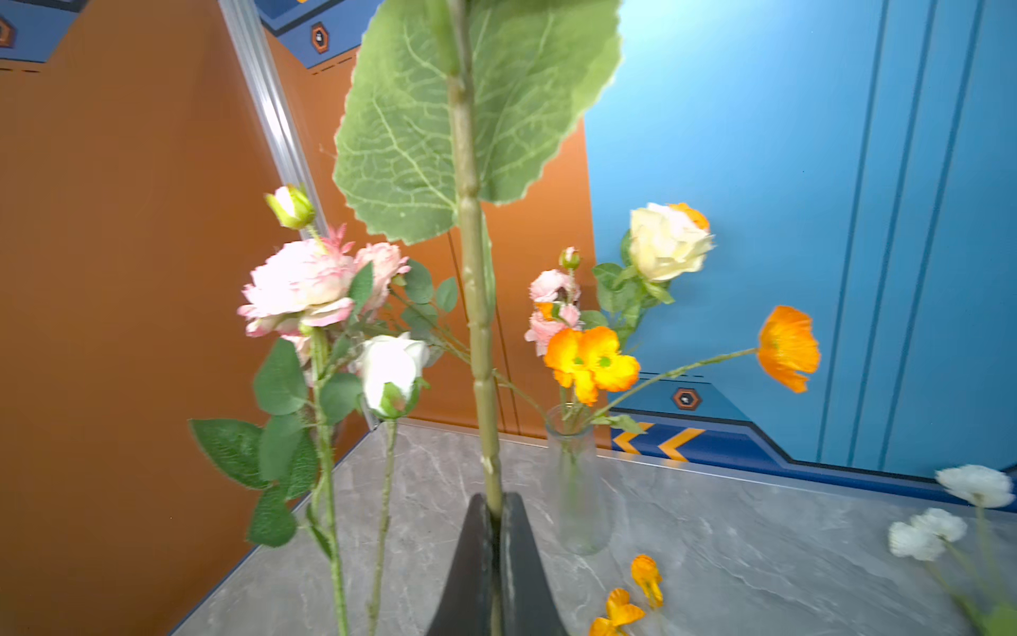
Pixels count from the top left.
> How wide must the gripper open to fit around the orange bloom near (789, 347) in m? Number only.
0.054
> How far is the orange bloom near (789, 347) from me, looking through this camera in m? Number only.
0.271
